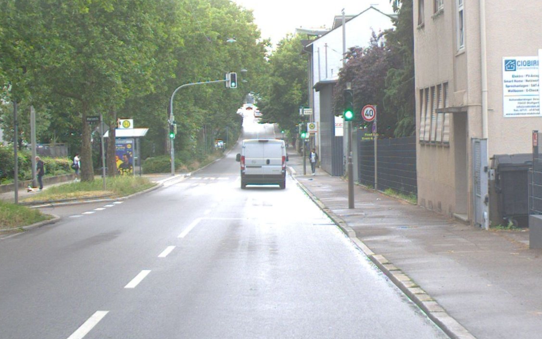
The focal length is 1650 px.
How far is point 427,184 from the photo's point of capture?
46982 millimetres

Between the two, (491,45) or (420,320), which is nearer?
(420,320)

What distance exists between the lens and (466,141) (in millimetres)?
36367

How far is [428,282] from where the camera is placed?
759 inches

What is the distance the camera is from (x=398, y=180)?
192 ft

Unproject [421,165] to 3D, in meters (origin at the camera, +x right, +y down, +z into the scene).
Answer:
(4.50, -0.13, 49.36)

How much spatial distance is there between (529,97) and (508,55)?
0.95 meters

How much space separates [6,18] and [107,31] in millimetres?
25539

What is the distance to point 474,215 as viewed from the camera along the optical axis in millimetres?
35028

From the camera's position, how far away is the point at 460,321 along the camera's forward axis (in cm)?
1517

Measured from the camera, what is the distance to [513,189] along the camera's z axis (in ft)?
105

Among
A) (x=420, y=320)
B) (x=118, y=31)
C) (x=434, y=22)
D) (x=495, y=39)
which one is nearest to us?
(x=420, y=320)

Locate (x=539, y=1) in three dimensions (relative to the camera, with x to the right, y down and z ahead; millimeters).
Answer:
(5376, -3347, 32943)

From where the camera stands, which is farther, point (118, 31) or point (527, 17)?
point (118, 31)

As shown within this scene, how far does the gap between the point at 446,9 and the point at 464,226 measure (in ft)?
26.0

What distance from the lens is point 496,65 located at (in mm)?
32945

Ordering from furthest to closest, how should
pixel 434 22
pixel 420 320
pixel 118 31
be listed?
pixel 118 31 → pixel 434 22 → pixel 420 320

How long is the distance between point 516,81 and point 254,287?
48.1ft

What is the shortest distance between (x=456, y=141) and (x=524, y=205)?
20.8 feet

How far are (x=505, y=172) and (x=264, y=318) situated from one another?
16297mm

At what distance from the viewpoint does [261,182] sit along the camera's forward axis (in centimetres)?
7397

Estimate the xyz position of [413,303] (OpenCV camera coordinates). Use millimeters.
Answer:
(1556, 1451, 17906)
